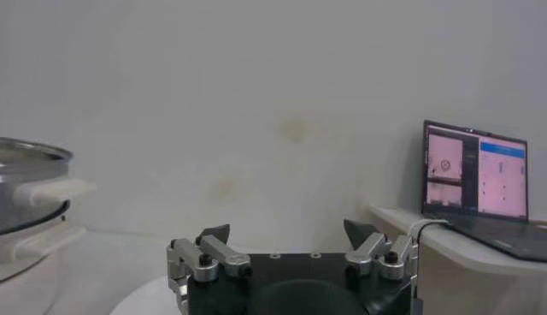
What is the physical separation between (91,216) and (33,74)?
344 millimetres

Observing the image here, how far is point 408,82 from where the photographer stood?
771 mm

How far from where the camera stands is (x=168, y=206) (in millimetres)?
695

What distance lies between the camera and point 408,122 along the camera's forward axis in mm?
783

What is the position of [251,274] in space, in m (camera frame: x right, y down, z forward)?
(-0.013, 0.060, 0.151)

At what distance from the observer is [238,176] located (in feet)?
2.352

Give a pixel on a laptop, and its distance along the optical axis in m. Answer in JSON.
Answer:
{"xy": [476, 176], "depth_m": 0.770}

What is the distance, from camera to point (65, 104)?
0.641 m

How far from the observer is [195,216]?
0.708m

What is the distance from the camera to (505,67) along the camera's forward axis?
81.9 cm

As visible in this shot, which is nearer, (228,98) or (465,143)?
(228,98)

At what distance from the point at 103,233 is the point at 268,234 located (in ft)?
1.306

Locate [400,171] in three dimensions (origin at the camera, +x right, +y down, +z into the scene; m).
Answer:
(0.353, 0.025, 0.793)

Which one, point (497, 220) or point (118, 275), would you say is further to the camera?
point (497, 220)

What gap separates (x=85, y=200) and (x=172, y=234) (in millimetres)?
218

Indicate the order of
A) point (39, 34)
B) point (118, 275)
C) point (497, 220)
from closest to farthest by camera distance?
1. point (118, 275)
2. point (39, 34)
3. point (497, 220)

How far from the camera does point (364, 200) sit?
78.2 centimetres

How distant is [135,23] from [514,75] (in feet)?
3.453
